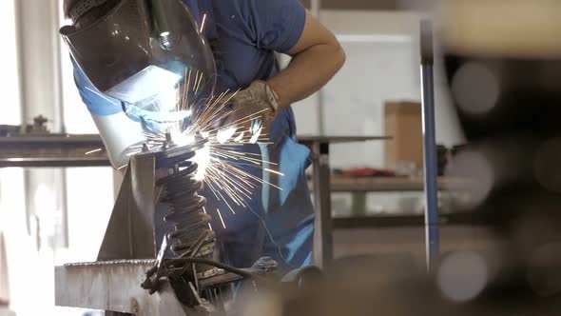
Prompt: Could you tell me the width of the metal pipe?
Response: 0.1 feet

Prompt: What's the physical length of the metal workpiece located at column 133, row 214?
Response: 0.7 feet

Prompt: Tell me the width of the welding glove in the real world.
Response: 0.4 feet

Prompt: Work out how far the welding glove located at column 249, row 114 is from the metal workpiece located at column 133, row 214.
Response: 1.6 feet

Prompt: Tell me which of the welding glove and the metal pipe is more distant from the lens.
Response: The metal pipe

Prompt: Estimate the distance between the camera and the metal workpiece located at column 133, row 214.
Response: 8.2 feet

